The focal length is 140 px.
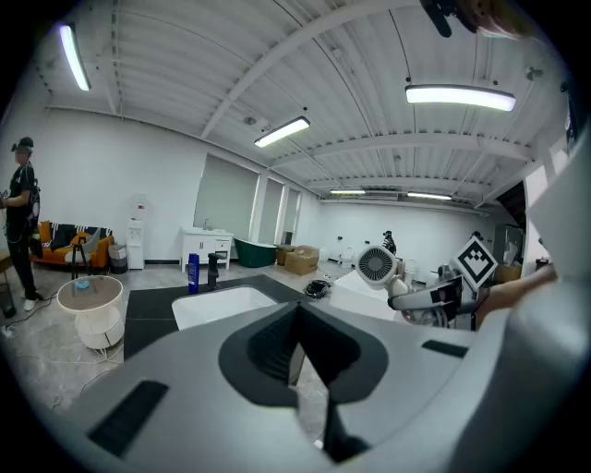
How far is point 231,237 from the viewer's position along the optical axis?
2.79 metres

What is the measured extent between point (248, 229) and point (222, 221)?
31.51 inches

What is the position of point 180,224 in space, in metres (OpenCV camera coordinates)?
(-2.316, -0.252, 2.325)

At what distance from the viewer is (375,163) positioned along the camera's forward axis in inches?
101.84

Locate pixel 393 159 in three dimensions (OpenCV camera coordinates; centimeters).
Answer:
(194.4, -154.0, 223.1)

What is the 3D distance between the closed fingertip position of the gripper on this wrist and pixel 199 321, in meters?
0.68

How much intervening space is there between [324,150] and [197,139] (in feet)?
8.70

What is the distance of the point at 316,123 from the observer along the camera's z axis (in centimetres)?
181.1

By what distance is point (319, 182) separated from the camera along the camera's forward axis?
4294 mm

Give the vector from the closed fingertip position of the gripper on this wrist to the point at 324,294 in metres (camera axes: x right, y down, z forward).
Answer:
(0.483, 0.941, 2.164)

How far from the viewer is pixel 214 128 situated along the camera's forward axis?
207.4 centimetres

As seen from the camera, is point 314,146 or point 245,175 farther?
point 245,175

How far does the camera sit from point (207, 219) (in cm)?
266.0

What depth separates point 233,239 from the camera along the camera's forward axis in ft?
10.54

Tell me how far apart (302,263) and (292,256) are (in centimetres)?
33.8

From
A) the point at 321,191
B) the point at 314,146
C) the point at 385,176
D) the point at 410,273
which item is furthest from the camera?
the point at 321,191

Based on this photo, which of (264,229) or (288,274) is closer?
(288,274)

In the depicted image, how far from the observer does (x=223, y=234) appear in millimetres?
2651

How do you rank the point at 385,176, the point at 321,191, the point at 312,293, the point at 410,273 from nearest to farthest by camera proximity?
the point at 312,293 → the point at 385,176 → the point at 410,273 → the point at 321,191

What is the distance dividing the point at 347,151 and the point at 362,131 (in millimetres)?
432

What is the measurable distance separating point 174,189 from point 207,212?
841mm

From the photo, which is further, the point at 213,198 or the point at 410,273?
the point at 410,273

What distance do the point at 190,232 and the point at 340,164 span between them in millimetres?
3491

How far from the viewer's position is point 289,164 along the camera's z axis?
352.4cm

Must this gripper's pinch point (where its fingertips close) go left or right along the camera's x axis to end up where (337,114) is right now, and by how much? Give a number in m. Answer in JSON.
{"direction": "right", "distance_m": 0.571}

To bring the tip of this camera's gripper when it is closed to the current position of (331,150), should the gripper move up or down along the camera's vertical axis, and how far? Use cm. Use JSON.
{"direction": "up", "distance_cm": 166.8}

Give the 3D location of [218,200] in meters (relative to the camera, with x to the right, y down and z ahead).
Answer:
(-1.787, -0.823, 2.920)
